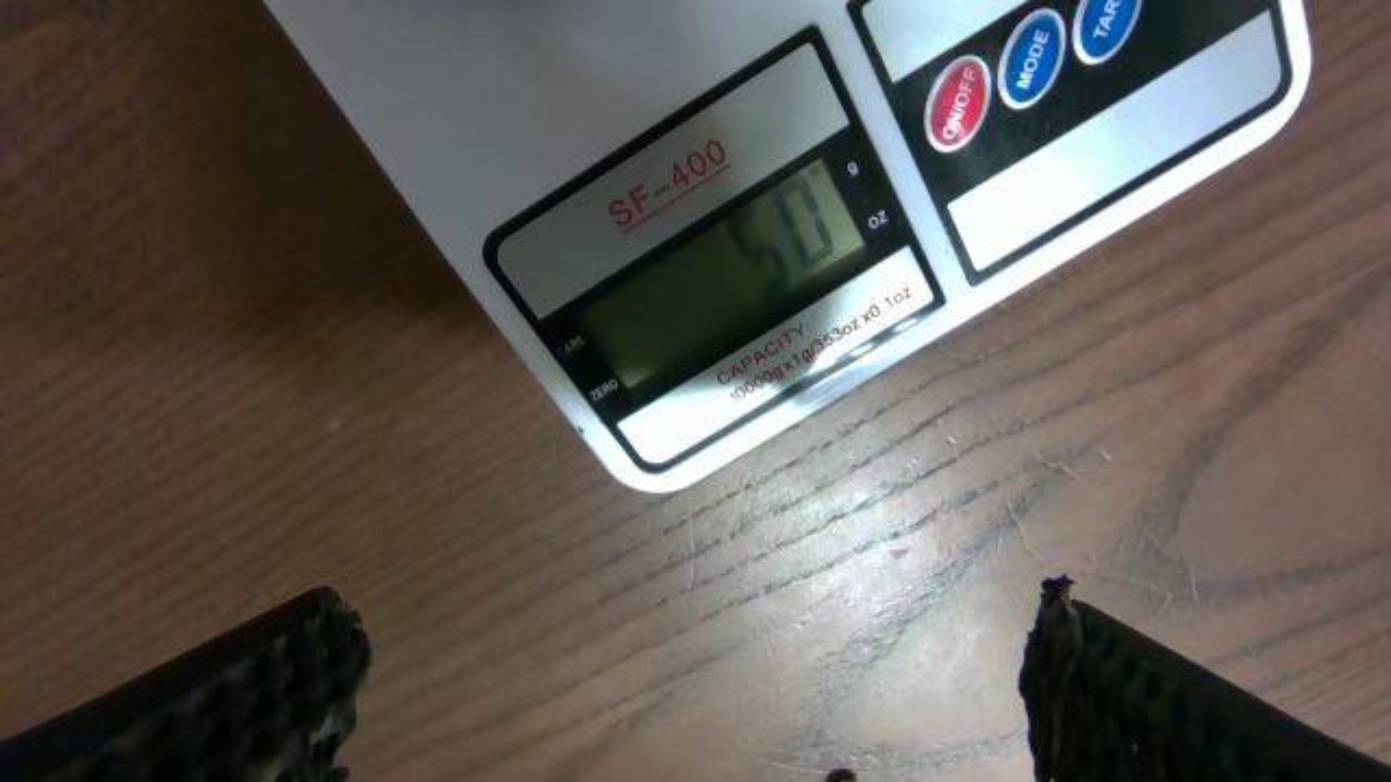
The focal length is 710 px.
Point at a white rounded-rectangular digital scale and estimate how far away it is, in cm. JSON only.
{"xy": [735, 187], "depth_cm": 12.4}
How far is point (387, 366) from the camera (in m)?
0.15
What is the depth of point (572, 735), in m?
0.18
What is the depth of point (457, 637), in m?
0.17
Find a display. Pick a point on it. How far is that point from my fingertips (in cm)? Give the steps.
Where the fingertips would meet: pixel (692, 641), depth ≈ 9.5 cm
Display: pixel (692, 305), depth ≈ 13.1 cm
Forward = object depth - fingertip depth = 13.1 - 9.5 = 3.6 cm
Right of the fingertips ≈ 0.0 cm
Down from the fingertips ≈ -5.0 cm
Total distance = sqrt(forward^2 + right^2 + down^2) = sqrt(3.6^2 + 0.0^2 + (-5.0)^2) = 6.2 cm
